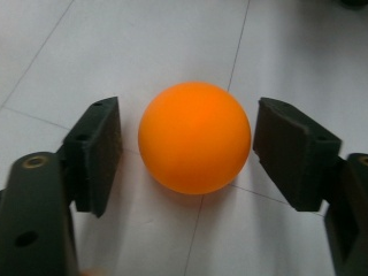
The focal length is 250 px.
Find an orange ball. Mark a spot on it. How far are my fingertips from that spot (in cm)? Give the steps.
Where the fingertips would meet: at (183, 127), depth ~ 10.8 cm
Orange ball: at (193, 137), depth ~ 7.5 cm
Forward = object depth - fingertip depth = 7.5 - 10.8 = -3.3 cm
Right of the fingertips ~ 0.2 cm
Down from the fingertips ~ 0.4 cm
Straight-line distance = sqrt(forward**2 + right**2 + down**2) = sqrt((-3.3)**2 + 0.2**2 + 0.4**2) = 3.3 cm
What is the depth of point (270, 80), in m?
0.136
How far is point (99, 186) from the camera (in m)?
0.072
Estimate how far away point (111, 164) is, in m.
0.083
